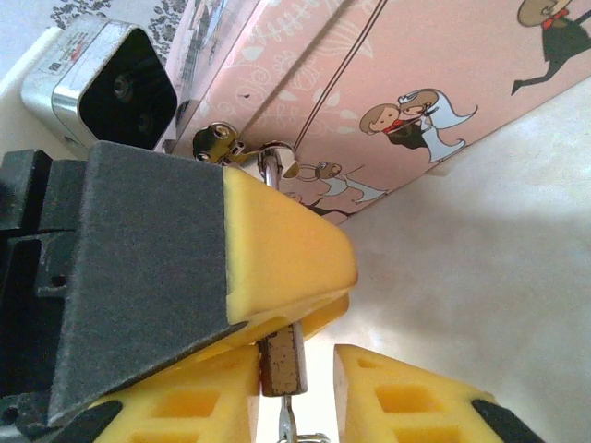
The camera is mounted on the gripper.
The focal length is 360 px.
Q: Distance from the jaw tips to the pink tin at (397,83) along the approach axis? I need it in cm. Format: JSON
A: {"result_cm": 3.8}
Q: In the gripper frame, where vertically is the small brass padlock at (282,361) compared with the gripper's line of pointing? I need it in cm. Format: JSON Positive means down.
A: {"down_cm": -0.3}
Q: How far are the pincers' tips from the thin key at (288,419)? I need it in cm. Format: JSON
A: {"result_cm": 1.4}
Q: Distance and direction, both horizontal and vertical, from the gripper's aim to the pink tin at (397,83)? I need it in cm. Format: JSON Count right and down as positive.
A: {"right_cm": 2.8, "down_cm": -6.4}
Q: Where does the small brass padlock at (282,361) sit laterally compared with the fingertips? I need it in cm. Format: JSON Positive means right.
A: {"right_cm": -0.4}
